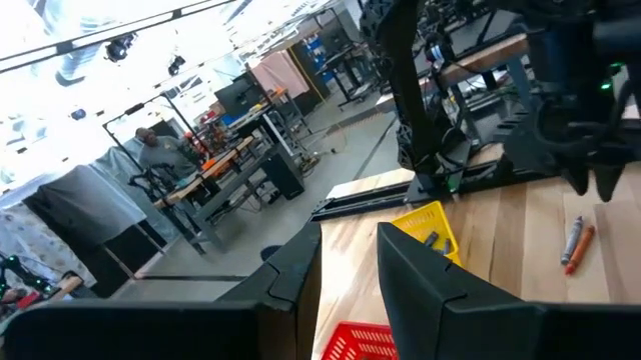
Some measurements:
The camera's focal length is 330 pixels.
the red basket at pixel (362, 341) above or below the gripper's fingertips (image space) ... below
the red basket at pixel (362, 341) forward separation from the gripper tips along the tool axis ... 26.0 cm
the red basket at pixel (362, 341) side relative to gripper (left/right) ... right
